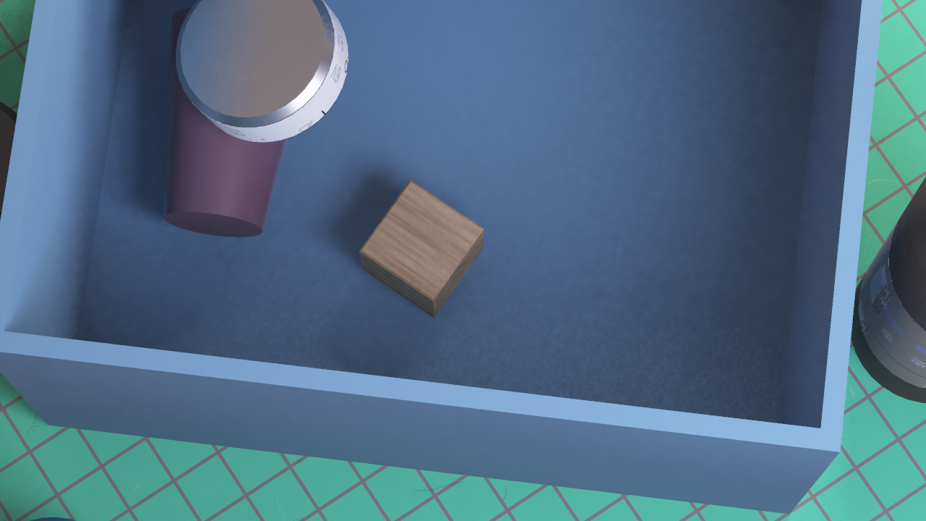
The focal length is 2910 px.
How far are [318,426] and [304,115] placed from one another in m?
0.160

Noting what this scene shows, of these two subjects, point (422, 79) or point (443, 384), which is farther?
point (422, 79)

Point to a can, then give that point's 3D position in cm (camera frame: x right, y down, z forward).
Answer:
(262, 64), at (-10.2, -10.0, 148.0)

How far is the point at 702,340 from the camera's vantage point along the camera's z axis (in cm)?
156.9

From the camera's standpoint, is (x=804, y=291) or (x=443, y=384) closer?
(x=443, y=384)

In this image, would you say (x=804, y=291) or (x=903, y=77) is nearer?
(x=804, y=291)

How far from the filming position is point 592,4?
1.609 m

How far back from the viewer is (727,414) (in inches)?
61.42

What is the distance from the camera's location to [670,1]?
5.281 ft

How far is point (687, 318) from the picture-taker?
157.1cm

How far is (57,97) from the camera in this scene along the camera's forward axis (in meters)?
1.418

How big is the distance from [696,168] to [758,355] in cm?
10.8

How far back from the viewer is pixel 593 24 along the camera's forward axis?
1.607 m

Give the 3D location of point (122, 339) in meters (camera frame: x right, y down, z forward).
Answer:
(-0.184, 0.043, 1.570)

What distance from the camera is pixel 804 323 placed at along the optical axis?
4.865ft

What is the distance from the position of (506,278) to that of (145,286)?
7.70 inches

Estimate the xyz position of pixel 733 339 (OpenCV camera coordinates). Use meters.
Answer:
(0.146, 0.042, 1.569)

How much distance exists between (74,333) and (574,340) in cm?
26.8
